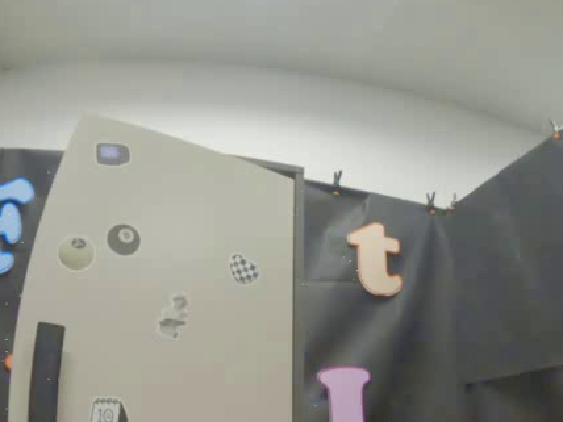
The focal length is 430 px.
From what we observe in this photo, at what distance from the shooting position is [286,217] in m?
0.650

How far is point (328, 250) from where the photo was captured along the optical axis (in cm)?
133.6

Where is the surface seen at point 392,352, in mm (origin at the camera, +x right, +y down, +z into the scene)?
(332, 470, 1176)

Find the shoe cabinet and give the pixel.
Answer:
(169, 389)

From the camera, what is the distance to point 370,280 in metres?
1.306

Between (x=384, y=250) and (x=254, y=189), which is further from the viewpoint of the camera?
(x=384, y=250)

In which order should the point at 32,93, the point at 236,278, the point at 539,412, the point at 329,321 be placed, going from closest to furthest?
the point at 236,278 → the point at 539,412 → the point at 329,321 → the point at 32,93

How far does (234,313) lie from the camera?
0.506 metres

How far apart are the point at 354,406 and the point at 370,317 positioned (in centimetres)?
31.9

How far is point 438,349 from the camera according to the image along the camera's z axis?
4.009 ft

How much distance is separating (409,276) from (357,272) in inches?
7.56

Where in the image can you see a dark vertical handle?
(45,387)

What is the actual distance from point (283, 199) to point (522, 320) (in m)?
0.852

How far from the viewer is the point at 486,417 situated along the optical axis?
3.411 feet

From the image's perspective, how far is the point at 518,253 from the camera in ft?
3.774

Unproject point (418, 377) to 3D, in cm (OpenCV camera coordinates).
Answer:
(41.8, 55.8, 115.2)

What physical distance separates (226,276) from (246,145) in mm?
1378

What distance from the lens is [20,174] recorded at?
1.209 meters

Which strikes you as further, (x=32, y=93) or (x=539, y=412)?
(x=32, y=93)
